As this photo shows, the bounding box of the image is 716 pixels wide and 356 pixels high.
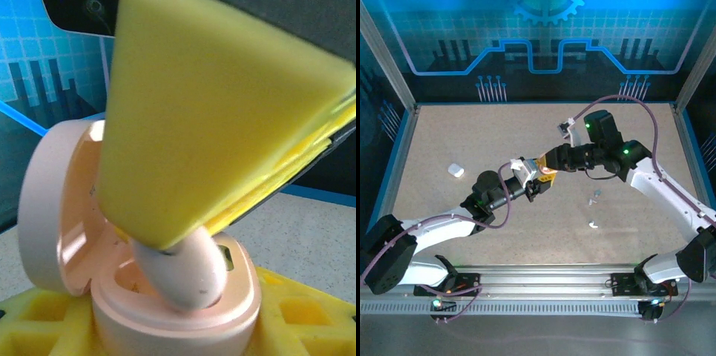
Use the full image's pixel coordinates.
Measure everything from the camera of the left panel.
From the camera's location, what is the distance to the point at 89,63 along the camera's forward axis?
68.1cm

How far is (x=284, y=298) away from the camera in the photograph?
6.4 cm

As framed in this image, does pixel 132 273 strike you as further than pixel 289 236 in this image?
No

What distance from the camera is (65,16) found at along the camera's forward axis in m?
0.114

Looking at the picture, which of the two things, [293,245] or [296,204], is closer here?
[293,245]

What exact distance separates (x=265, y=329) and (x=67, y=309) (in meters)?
0.040

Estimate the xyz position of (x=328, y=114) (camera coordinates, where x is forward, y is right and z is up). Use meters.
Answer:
(0.033, 0.017, 0.007)

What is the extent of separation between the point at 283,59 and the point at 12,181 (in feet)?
2.112

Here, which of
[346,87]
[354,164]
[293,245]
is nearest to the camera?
[346,87]

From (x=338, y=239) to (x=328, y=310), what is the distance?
0.487 meters

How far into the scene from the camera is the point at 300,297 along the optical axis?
6.5 centimetres

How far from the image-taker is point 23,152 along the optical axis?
582 millimetres

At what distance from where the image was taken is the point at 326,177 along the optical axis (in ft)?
2.092

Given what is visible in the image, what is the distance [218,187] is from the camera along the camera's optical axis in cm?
3.8

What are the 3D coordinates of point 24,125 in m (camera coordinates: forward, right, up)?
(0.573, -0.311, 0.107)

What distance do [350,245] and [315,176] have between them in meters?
0.217

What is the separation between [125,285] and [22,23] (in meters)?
0.628

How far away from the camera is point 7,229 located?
57.8 cm

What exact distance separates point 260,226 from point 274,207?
7.8 centimetres

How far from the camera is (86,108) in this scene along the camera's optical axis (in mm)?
698

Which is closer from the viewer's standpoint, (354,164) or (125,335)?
(125,335)

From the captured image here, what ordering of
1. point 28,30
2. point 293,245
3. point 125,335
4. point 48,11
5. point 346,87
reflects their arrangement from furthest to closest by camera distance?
point 28,30 > point 293,245 > point 48,11 > point 125,335 > point 346,87

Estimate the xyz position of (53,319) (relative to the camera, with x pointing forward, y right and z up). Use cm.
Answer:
(6.5, -2.9, -3.3)
